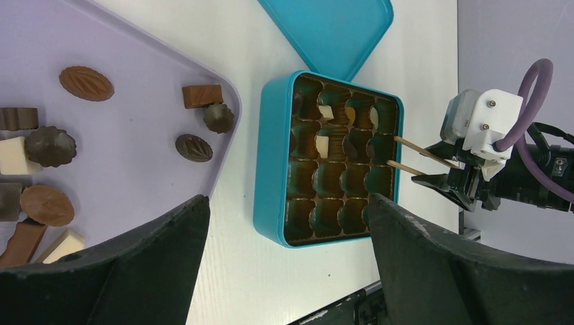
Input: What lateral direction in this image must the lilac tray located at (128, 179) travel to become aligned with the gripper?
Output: Right.
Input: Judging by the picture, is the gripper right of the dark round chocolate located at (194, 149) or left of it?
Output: Right.
